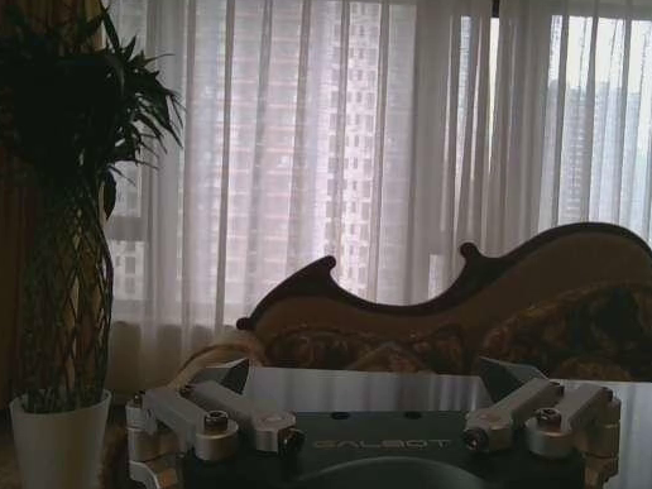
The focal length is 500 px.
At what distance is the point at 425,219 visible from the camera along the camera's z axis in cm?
251.4

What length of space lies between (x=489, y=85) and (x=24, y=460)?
2.553 metres

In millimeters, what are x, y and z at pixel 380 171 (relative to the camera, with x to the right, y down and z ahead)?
(275, -366, 2500)

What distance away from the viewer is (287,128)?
8.173 ft

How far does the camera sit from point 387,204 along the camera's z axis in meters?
2.508

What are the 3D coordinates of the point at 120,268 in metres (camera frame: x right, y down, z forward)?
(-1.035, 0.122, 2.532)

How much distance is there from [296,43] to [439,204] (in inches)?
42.02

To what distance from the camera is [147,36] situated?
8.134 ft

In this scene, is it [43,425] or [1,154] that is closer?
[43,425]

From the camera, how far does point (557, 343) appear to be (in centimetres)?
164.7

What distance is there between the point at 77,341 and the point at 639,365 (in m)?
2.010

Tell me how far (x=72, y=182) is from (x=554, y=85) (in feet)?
7.446

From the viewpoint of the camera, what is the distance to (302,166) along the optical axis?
249.7 centimetres

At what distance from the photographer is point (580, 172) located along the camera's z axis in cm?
253.5

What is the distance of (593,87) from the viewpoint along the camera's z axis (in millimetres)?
2525

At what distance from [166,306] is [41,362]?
2.391 feet

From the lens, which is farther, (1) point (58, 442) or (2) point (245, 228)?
(2) point (245, 228)

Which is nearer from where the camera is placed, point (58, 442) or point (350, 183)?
point (58, 442)

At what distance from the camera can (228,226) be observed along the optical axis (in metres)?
2.501

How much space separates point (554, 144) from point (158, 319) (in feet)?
7.241

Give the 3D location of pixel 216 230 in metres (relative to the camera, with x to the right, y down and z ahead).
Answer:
(-0.544, -0.068, 2.503)
